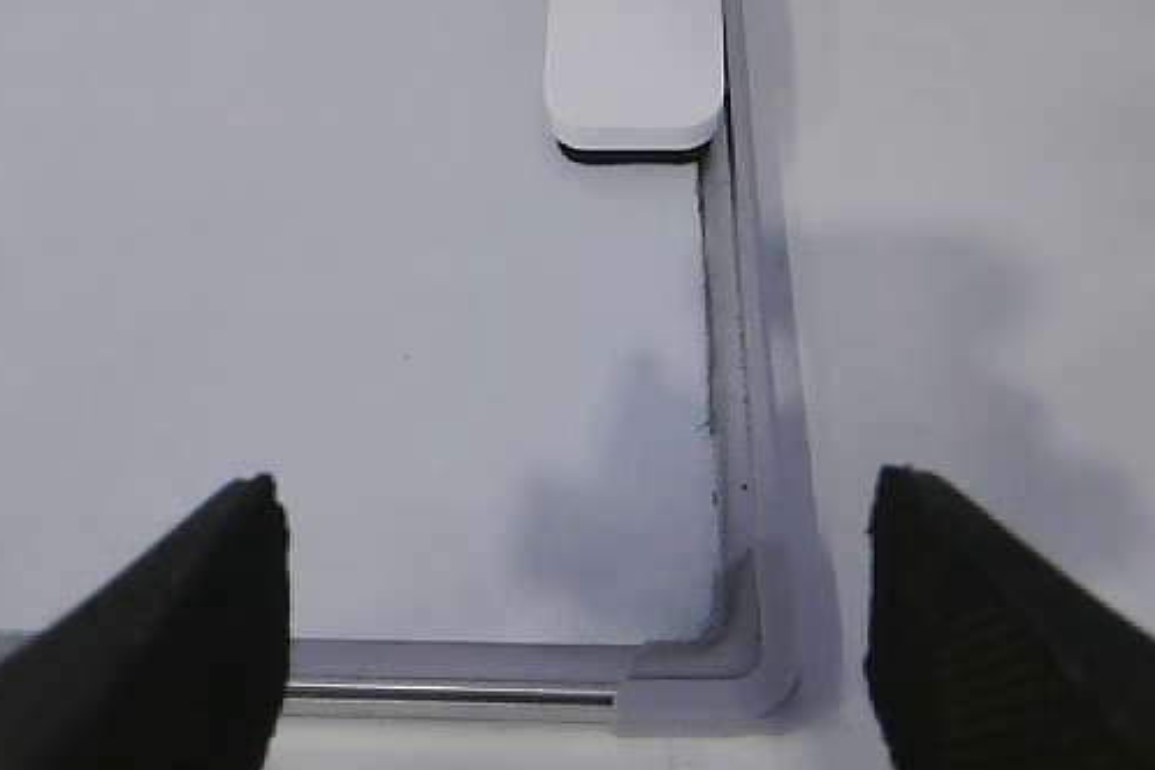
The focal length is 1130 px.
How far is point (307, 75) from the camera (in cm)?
43.1
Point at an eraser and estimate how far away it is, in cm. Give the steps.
Pixel: (634, 12)
Opposite edges: (548, 22), (722, 22)
Size in pixels = 722 - 548 = 174 px
True size ≈ 6.1 cm
Depth = focal length * true size / size in pixels = 1130 * 6.1 / 174 = 39.6 cm
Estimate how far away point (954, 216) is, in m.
0.40
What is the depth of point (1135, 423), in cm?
34.8
